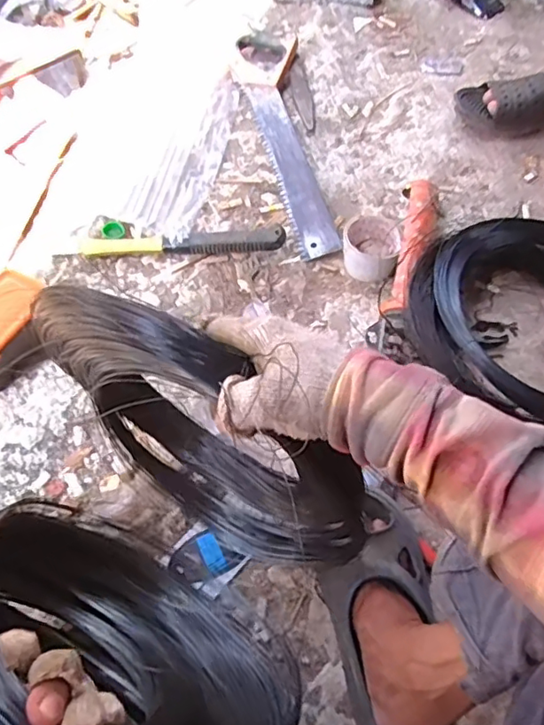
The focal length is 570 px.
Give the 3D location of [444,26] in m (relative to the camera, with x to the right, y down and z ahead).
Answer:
(0.307, -0.599, 1.023)

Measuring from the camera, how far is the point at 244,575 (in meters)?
0.61

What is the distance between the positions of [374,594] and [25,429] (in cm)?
43.2

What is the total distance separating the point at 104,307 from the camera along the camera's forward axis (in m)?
0.41

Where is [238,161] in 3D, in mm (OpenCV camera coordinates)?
(-50, -304, 868)

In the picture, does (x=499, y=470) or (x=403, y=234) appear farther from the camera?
(x=403, y=234)

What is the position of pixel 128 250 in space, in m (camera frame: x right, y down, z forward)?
(-0.199, -0.156, 0.798)

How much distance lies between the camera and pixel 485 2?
1.03 meters

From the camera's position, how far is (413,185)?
2.620 ft

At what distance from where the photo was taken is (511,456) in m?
0.31

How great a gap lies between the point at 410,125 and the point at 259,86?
0.824 ft

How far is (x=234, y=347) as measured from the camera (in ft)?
1.29

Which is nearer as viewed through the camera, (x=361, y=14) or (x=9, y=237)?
(x=9, y=237)

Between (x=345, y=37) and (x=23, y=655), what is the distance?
103.5cm

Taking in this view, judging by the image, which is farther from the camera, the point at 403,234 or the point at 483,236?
the point at 403,234

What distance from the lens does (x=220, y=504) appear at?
24.47 inches

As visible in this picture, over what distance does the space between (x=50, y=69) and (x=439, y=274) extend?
84.0 centimetres

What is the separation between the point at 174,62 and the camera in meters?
0.98

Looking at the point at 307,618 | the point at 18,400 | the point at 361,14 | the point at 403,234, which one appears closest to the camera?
the point at 307,618

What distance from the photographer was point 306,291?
0.78m

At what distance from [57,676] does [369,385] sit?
240 millimetres

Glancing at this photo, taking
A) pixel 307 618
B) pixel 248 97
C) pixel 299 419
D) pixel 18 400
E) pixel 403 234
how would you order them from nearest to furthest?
pixel 299 419
pixel 307 618
pixel 18 400
pixel 403 234
pixel 248 97

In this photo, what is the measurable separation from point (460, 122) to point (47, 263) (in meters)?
0.66
